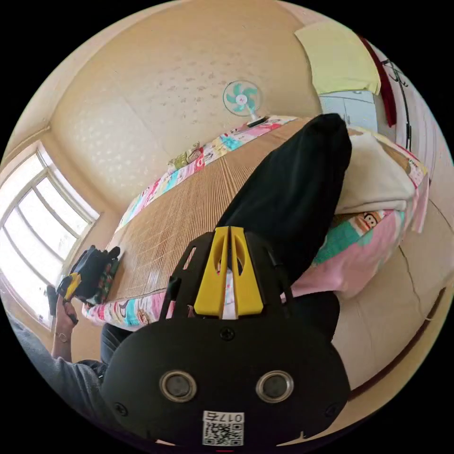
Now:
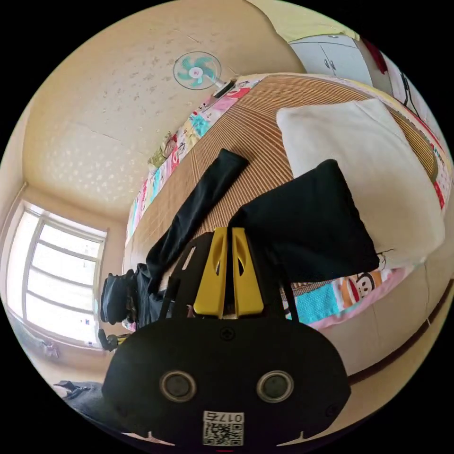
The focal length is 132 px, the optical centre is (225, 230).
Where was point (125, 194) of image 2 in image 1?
[133, 184]
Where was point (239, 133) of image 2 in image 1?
[271, 149]
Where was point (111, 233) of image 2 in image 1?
[103, 217]
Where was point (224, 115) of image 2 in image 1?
[257, 138]
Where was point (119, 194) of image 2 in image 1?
[128, 182]
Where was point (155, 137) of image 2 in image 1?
[184, 143]
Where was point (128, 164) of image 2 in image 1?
[149, 158]
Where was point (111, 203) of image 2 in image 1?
[116, 188]
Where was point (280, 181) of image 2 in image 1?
hidden
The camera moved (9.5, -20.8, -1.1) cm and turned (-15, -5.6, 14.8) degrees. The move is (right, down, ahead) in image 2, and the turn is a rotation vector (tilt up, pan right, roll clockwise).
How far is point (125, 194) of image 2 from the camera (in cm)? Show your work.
In image 1: (133, 184)
Lens distortion: too large to triangulate
Depth by eye ≈ 162.7 cm
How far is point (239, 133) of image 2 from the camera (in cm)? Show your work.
In image 1: (271, 149)
Lens distortion: too large to triangulate
Depth by eye ≈ 42.9 cm
